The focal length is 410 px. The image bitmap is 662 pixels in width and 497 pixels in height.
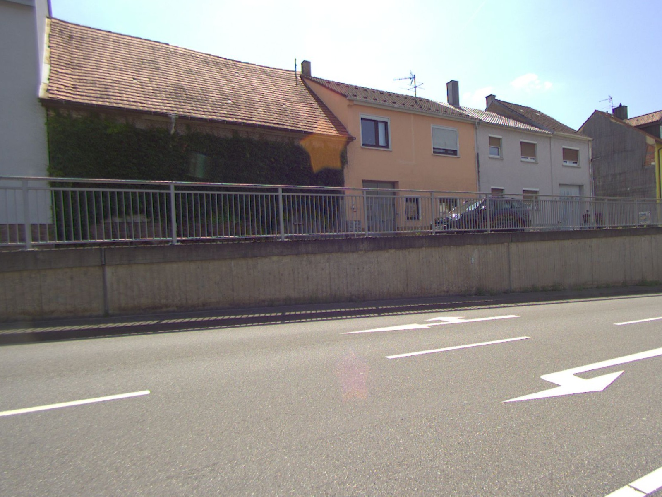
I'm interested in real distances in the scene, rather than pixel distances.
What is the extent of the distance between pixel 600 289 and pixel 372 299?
9549mm

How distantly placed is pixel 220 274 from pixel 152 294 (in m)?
1.42

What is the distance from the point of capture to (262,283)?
9748 mm

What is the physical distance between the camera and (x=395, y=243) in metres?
11.4

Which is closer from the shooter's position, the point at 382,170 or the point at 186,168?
the point at 186,168

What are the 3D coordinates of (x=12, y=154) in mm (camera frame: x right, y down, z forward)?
(-9562, -2710, 12846)

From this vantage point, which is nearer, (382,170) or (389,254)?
(389,254)

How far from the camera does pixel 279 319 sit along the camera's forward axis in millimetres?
8701

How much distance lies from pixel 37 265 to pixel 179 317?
259 cm

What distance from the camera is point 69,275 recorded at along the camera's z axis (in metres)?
8.04

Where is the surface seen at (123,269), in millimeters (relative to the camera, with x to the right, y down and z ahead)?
(-4157, 395, 8439)

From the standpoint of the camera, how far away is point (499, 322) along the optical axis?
8.29 m

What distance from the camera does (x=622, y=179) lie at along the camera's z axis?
121 feet

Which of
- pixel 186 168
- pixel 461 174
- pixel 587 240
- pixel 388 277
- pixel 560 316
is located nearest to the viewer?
pixel 560 316

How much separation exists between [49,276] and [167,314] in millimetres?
2144

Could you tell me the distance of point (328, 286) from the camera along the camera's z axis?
34.7 ft

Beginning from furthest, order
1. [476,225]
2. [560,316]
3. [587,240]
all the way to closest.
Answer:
[587,240], [476,225], [560,316]

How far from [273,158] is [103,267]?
9717mm

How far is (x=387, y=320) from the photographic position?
8.64m

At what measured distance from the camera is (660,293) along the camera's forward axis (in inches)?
548

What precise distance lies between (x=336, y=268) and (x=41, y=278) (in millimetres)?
6169

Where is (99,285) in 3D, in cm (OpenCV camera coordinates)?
(-453, 70, 826)

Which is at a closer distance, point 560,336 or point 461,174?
point 560,336
